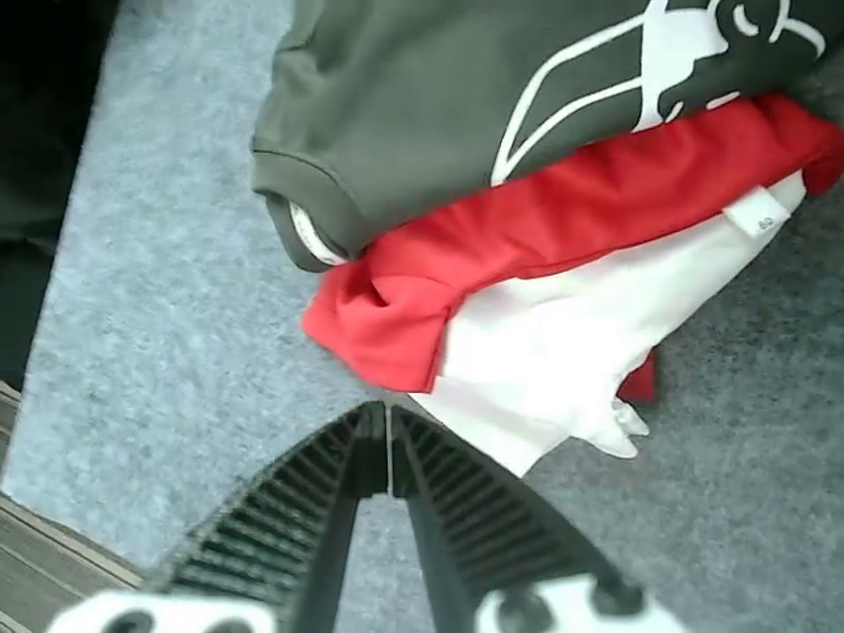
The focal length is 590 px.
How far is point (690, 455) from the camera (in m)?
0.263
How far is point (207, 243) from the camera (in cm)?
33.7
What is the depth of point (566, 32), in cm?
20.5
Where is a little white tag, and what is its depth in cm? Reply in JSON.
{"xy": [757, 211], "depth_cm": 20.7}
